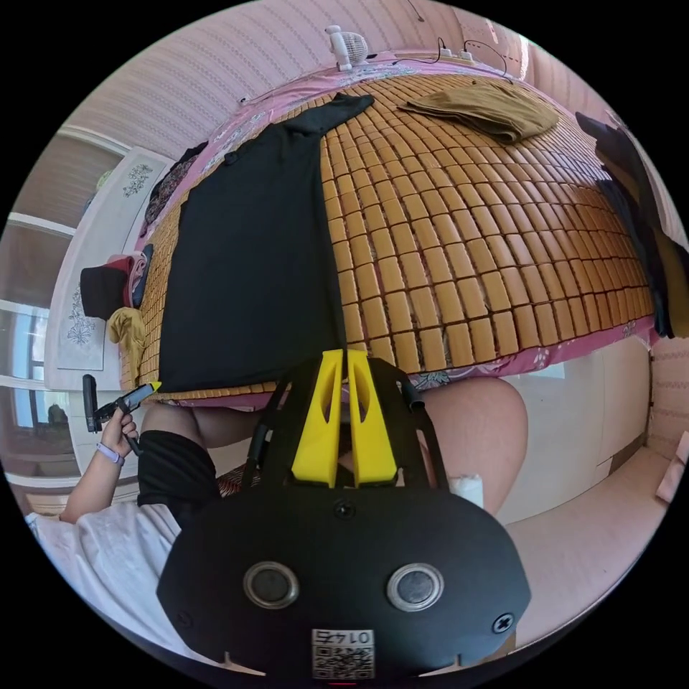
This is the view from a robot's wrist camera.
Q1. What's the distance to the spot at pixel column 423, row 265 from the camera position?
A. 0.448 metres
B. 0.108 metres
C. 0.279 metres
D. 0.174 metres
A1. D

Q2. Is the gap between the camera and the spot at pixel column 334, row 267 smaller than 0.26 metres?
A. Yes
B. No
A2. A

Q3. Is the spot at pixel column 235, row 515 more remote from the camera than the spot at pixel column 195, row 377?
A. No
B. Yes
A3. A

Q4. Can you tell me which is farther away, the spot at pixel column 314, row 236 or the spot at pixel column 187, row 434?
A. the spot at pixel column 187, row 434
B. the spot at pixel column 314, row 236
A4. A

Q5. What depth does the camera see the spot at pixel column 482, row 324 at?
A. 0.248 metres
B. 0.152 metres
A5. B

